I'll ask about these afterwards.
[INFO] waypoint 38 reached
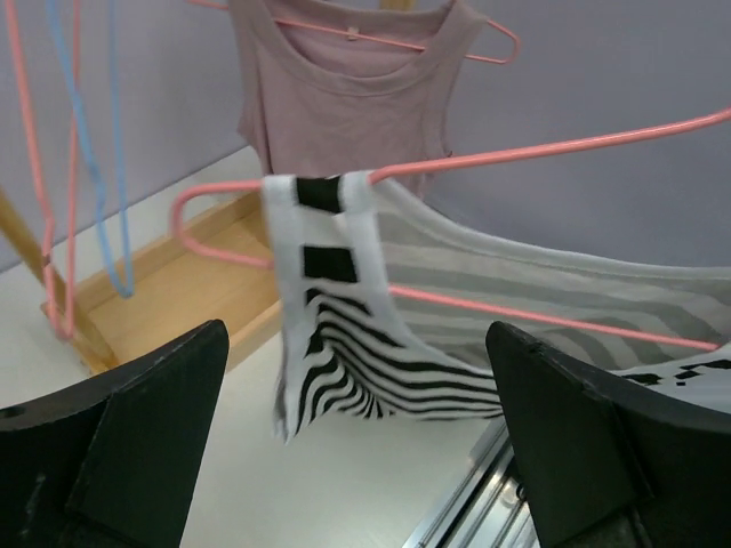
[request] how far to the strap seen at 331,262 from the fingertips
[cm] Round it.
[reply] 6
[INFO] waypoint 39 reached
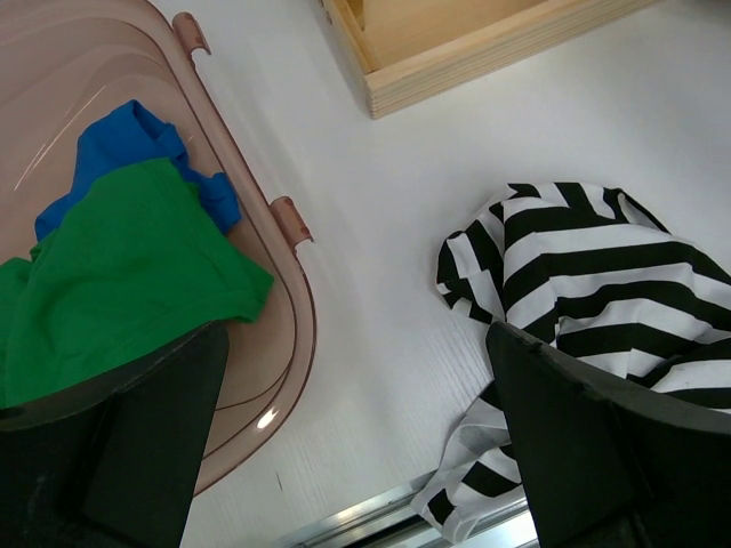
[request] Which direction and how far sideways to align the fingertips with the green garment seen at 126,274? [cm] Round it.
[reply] 18 to the left
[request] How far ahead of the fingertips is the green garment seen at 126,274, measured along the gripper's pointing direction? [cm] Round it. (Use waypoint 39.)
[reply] 14
